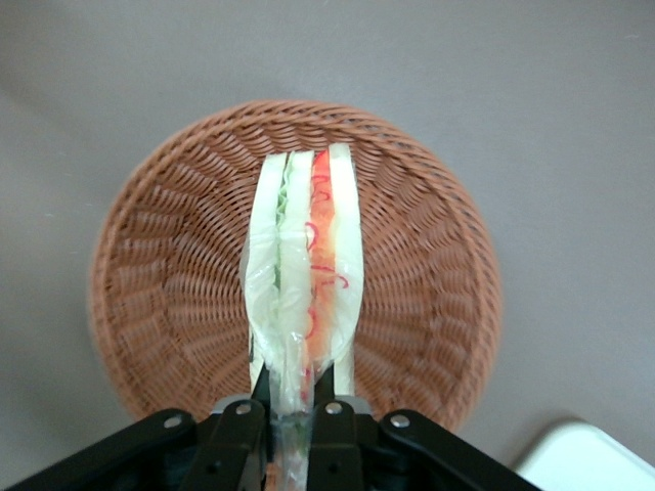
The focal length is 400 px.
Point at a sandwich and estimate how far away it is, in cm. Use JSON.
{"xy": [305, 267], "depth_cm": 14.9}
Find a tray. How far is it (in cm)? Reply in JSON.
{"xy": [588, 461], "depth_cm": 34.7}
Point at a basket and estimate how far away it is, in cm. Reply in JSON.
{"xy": [155, 275], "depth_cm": 31.7}
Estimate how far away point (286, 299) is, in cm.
14.4
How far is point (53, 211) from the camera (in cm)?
33.4
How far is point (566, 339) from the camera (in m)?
0.336
